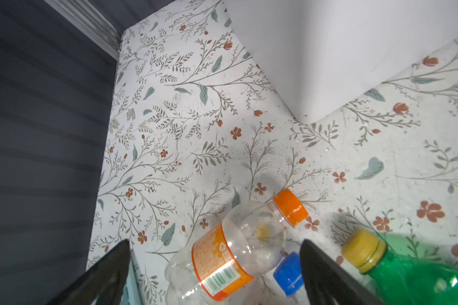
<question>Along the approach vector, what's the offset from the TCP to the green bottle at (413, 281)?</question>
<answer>0.011 m</answer>
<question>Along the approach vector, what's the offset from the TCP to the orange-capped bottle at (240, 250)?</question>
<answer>0.037 m</answer>
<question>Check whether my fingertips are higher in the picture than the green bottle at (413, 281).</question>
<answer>yes</answer>
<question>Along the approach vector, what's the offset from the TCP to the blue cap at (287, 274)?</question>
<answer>0.024 m</answer>
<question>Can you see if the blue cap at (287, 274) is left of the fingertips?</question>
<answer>no</answer>
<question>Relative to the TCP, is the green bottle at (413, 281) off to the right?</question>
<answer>yes</answer>
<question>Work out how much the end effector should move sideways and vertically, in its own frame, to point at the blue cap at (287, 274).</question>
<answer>0.063 m to the right, then 0.064 m down</answer>
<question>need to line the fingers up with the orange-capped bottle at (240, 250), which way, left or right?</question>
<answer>right</answer>
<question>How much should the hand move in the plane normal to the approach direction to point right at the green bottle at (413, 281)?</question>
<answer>0.150 m to the right, then 0.050 m down</answer>
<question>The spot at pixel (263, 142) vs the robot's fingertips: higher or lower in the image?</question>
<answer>higher</answer>
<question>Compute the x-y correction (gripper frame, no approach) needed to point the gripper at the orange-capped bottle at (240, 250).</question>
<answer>0.024 m to the right, then 0.052 m down</answer>
